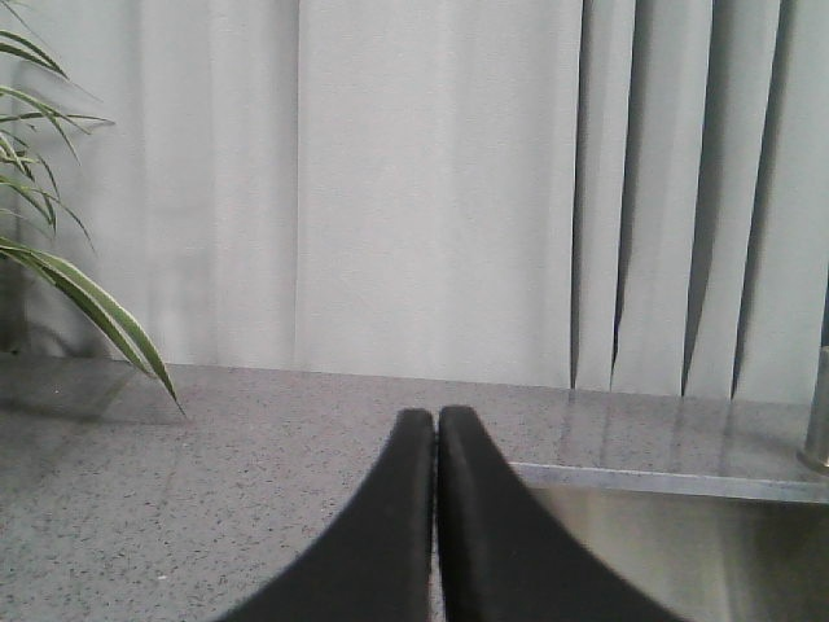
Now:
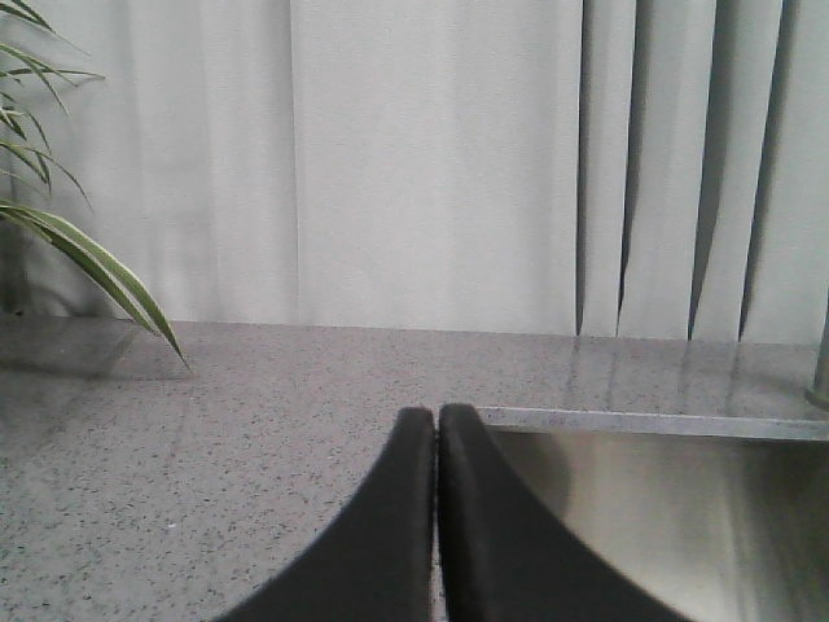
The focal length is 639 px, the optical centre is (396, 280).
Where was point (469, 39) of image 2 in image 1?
[470, 98]
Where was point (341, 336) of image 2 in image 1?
[336, 383]
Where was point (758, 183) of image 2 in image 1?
[749, 244]
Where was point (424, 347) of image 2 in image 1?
[419, 397]
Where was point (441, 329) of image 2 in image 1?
[436, 379]
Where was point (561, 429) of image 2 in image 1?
[555, 485]
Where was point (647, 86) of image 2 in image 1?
[640, 147]
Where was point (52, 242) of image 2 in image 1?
[54, 283]
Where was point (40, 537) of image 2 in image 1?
[29, 585]
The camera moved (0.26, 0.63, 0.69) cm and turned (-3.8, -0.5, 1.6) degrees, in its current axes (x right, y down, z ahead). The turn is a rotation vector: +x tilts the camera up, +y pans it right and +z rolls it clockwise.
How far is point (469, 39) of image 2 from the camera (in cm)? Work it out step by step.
Same point in image 1: (470, 98)
Lens distortion: small
Corrected for the turn = (470, 98) rotated by (3.8, 0.5, -1.6) degrees = (471, 49)
Parallax in y = 49 - 39 = 10 px
Pixels from centre = 49 - 280 = -231 px
Depth = (focal length * move down - pixels from centre * move ahead) / parallax = (639 * 0.63 - (-231) * 0.69) / 10 = (402.57 - (-159.39)) / 10 = 561.96 / 10 = 56.2 cm
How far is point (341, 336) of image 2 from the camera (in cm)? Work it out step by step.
Same point in image 1: (336, 383)
Lens distortion: small
Corrected for the turn = (336, 383) rotated by (3.8, 0.5, -1.6) degrees = (344, 341)
Parallax in y = 341 - 336 = 5 px, too small to triangulate
Depth: about 59.3 cm
